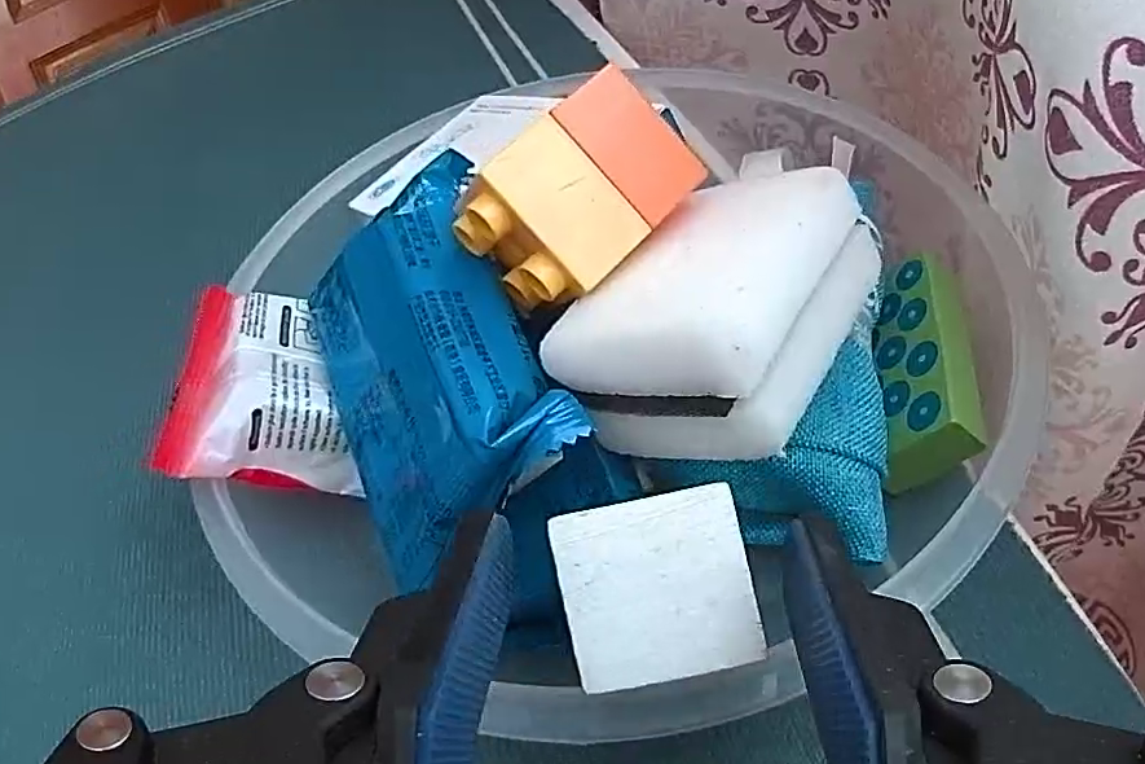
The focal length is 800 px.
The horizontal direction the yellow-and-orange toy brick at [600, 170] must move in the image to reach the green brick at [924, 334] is right.
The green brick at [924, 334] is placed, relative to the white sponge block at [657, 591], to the right in this shot.
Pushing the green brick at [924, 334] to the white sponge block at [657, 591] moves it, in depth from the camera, closer
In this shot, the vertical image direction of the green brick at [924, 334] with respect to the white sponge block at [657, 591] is up.
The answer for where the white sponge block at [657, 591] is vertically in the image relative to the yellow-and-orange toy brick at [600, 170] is down.
